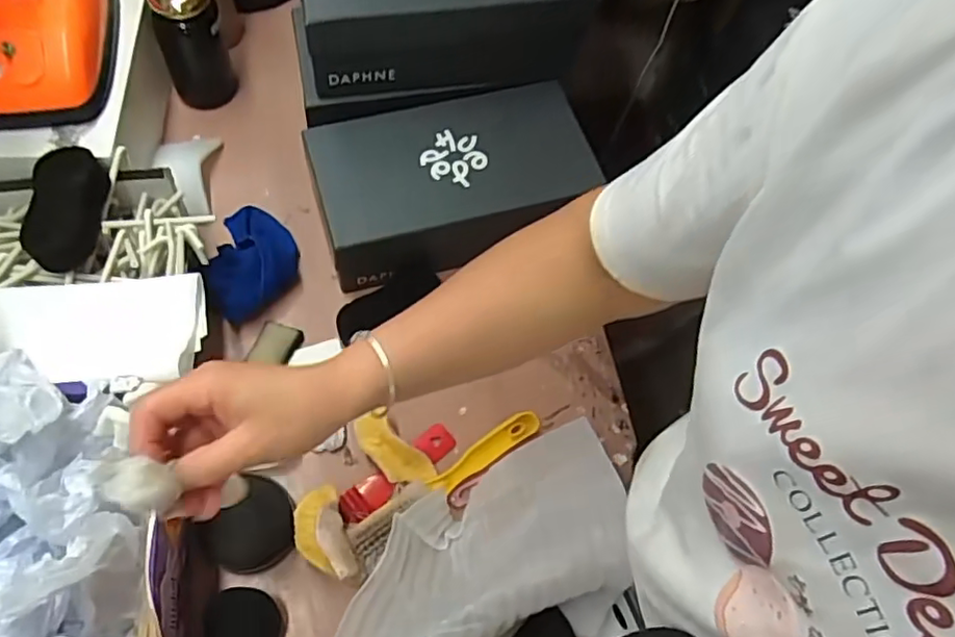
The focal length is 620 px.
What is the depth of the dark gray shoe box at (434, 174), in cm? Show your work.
Edge pixels: (321, 218), (594, 155)
True size ≈ 31.9 cm
Size in the image = √((594 − 321)² + (218 − 155)²) = 280 px
Distance from the camera = focal length × true size ÷ size in the image = 620 × 31.9 ÷ 280 = 70.6 cm
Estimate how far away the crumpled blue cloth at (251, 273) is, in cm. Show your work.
Edge pixels: (208, 298), (291, 232)
True size ≈ 11.8 cm
Size in the image = √((291 − 208)² + (298 − 232)²) = 106 px
Distance from the camera = focal length × true size ÷ size in the image = 620 × 11.8 ÷ 106 = 69.0 cm
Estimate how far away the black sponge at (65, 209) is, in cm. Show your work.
Edge pixels: (77, 146), (50, 272)
True size ≈ 12.8 cm
Size in the image = √((77 − 50)² + (272 − 146)²) = 129 px
Distance from the camera = focal length × true size ÷ size in the image = 620 × 12.8 ÷ 129 = 61.5 cm
